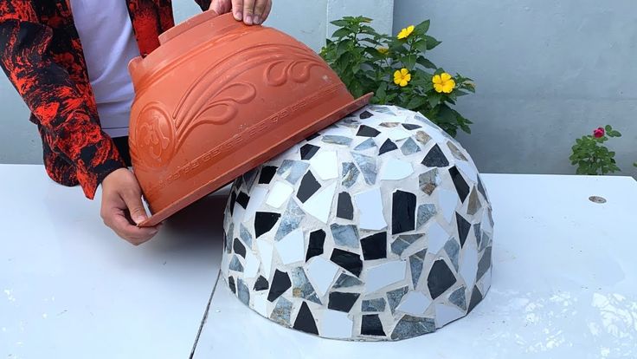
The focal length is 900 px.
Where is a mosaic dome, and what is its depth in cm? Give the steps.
Location: (362, 231)
Opposite edges: (224, 251), (489, 210)
Size in pixels = √((489 - 224)² + (251 - 210)²) = 268 px
Real size ≈ 37.1 cm
Depth = focal length · real size / size in pixels = 900 · 37.1 / 268 = 124.6 cm
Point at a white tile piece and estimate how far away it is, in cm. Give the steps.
Location: (469, 263)
Opposite edges: (468, 287), (469, 240)
Size in pixels = √((469 - 468)² + (287 - 240)²) = 47 px
Real size ≈ 6.7 cm
Depth = focal length · real size / size in pixels = 900 · 6.7 / 47 = 128.3 cm
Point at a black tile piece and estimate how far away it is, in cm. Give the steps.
Location: (402, 212)
Opposite edges: (402, 232), (403, 191)
Size in pixels = √((403 - 402)² + (232 - 191)²) = 41 px
Real size ≈ 5.6 cm
Depth = focal length · real size / size in pixels = 900 · 5.6 / 41 = 122.9 cm
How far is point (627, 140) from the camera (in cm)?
251.0
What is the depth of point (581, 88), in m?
2.449
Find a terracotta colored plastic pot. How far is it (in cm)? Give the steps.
Location: (222, 106)
Opposite edges: (132, 154), (319, 57)
Size in pixels = √((319 - 132)² + (154 - 57)²) = 211 px
Real size ≈ 29.7 cm
Depth = focal length · real size / size in pixels = 900 · 29.7 / 211 = 126.7 cm
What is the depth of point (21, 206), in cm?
161.5
